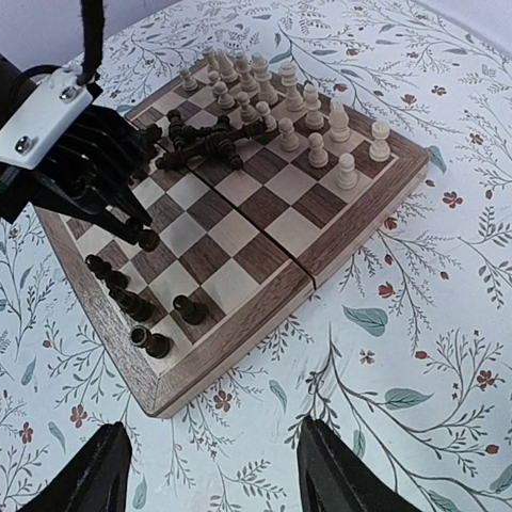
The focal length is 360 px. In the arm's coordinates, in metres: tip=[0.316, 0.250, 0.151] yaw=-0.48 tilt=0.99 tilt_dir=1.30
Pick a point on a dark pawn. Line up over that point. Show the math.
Dark pawn: pixel (194, 314)
Spot straight below the gripper: (277, 438)
Offset right in the image ≈ -0.044 m
Offset up in the image ≈ 0.083 m
Image right, in the arm's axes = (cos(yaw), sin(yaw)) = (cos(-0.48), sin(-0.48)) = (0.887, -0.462)
Image up, in the arm's axes = (-sin(yaw), cos(yaw)) = (0.462, 0.887)
Move = offset right × image right + offset up × image up = -0.044 × (0.887, -0.462) + 0.083 × (0.462, 0.887) = (-0.001, 0.094) m
Goal = tip + move = (0.316, 0.250) + (-0.001, 0.094) = (0.315, 0.344) m
Length of the move = √((-0.001)² + 0.094²) = 0.094 m
Lined up already (within 0.02 m)? 0.094 ≥ 0.02, so no
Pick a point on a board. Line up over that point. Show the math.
Board: pixel (253, 237)
Spot straight below the gripper: (277, 438)
Offset right in the image ≈ -0.002 m
Offset up in the image ≈ 0.138 m
Image right, in the arm's axes = (cos(yaw), sin(yaw)) = (cos(-0.48), sin(-0.48)) = (0.887, -0.462)
Image up, in the arm's axes = (-sin(yaw), cos(yaw)) = (0.462, 0.887)
Move = offset right × image right + offset up × image up = -0.002 × (0.887, -0.462) + 0.138 × (0.462, 0.887) = (0.062, 0.123) m
Goal = tip + move = (0.316, 0.250) + (0.062, 0.123) = (0.378, 0.373) m
Length of the move = √(0.062² + 0.123²) = 0.138 m
Lined up already (within 0.02 m)? 0.138 ≥ 0.02, so no
